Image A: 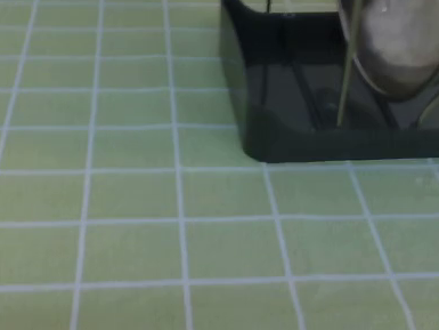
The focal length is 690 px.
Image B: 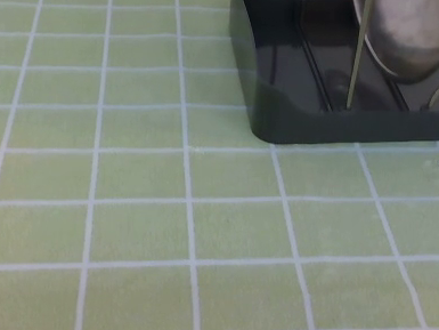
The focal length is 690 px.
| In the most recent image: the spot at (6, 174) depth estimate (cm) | 36.5 |
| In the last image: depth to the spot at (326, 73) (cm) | 46.2 |
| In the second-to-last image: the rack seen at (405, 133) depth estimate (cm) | 39.0 |
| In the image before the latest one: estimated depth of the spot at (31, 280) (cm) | 32.0 |
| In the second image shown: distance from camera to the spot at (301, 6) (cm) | 50.0 |
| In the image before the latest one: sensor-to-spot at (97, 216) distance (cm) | 35.5 |
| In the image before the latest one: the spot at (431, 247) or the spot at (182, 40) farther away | spot at (182, 40) |
